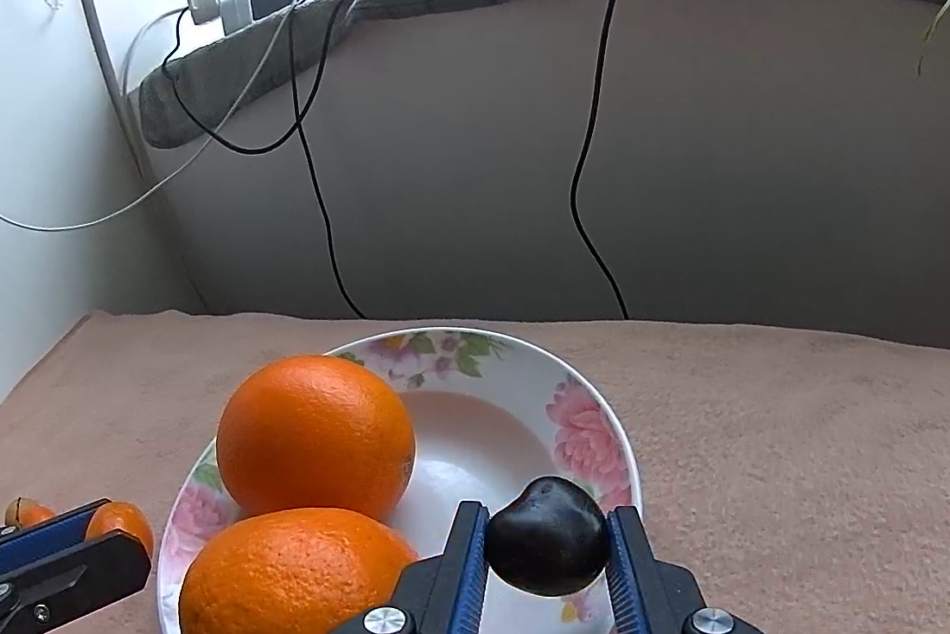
Does the dark small fruit located at (549,543) stay within the width that fits between gripper fingers opened to 1.6cm?
[A] No
[B] Yes
A

Assuming the dark small fruit located at (549,543) stays put, should the white floral plate located at (501,414) be carried down or up in the picture to reach it?
[A] down
[B] up
A

does moving the dark small fruit located at (549,543) to the white floral plate located at (501,414) mean bringing it closer to the camera or farther from the camera?
[A] farther
[B] closer
A

